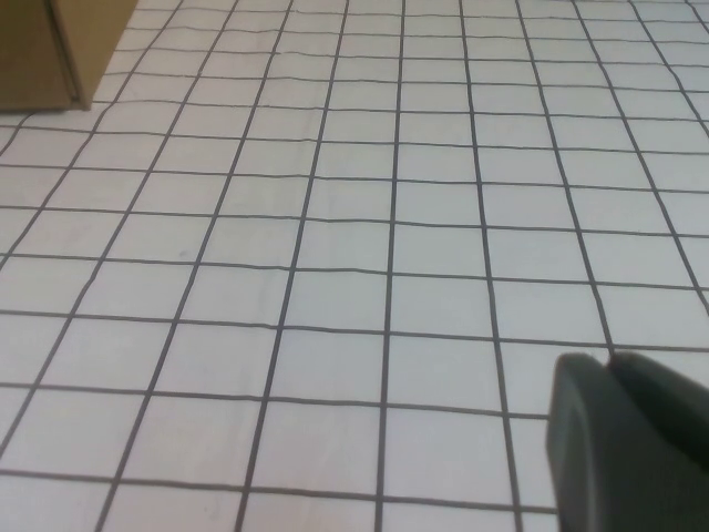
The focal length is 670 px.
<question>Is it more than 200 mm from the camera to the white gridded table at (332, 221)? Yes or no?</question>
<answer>Yes.</answer>
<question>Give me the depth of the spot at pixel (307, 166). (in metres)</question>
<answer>Its depth is about 0.389 m.</answer>
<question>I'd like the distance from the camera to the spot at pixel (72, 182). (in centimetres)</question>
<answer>The camera is 38.1 cm from the spot at pixel (72, 182).</answer>
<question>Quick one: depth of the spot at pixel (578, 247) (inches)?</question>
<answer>13.1 in, roughly.</answer>
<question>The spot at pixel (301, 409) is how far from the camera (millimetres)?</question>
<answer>The camera is 264 mm from the spot at pixel (301, 409).</answer>
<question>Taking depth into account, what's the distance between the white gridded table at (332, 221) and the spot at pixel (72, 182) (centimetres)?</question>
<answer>They're about 15.2 cm apart.</answer>
